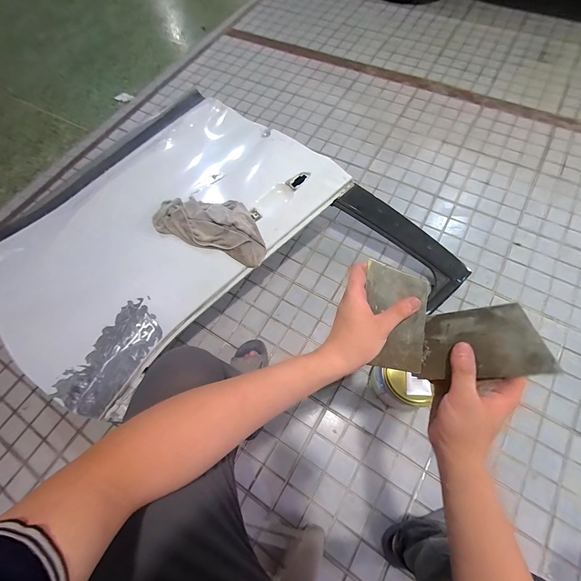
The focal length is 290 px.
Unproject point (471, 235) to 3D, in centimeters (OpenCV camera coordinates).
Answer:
(69.3, -21.0, 110.0)

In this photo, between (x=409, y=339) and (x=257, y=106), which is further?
(x=257, y=106)

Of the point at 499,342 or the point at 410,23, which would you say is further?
the point at 410,23

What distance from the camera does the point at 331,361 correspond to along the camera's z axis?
0.33 m

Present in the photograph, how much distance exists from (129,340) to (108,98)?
2.02 metres

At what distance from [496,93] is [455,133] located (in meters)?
0.48

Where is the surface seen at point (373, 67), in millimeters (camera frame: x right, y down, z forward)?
(472, -1265, 1630)

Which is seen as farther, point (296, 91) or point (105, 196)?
point (296, 91)

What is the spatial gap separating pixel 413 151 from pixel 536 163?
1.710 ft

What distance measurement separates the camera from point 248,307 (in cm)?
103.8

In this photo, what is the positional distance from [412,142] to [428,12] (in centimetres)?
133.5

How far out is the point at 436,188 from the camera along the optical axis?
47.86 inches

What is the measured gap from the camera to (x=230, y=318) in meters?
1.04

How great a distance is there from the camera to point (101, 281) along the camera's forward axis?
1156mm

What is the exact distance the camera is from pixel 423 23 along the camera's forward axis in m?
1.80

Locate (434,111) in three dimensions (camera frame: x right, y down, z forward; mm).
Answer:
(714, -889, 1427)

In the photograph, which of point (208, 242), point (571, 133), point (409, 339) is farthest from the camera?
point (571, 133)

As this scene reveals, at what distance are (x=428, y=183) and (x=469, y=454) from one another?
1.20m

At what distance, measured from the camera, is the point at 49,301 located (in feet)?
3.58

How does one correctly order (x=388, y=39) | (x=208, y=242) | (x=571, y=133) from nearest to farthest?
(x=208, y=242) < (x=571, y=133) < (x=388, y=39)

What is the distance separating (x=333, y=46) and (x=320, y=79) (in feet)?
1.22

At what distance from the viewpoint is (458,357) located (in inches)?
12.63

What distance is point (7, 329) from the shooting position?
103.9cm
